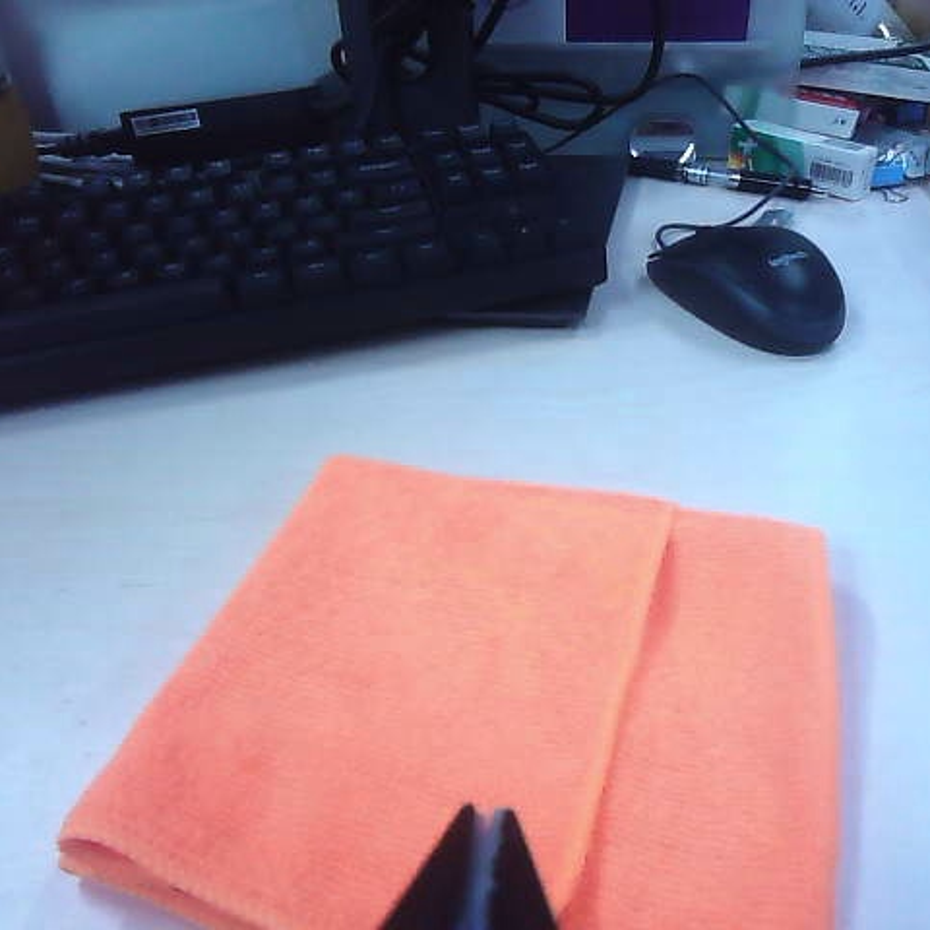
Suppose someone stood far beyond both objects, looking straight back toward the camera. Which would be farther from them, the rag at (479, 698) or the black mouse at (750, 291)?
the rag
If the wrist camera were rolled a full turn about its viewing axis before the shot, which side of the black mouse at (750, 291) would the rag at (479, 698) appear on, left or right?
left
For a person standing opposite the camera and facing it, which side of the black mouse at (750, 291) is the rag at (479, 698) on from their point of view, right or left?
right
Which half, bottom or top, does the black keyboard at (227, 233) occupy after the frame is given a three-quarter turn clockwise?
bottom
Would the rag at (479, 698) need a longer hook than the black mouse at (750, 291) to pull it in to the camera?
no
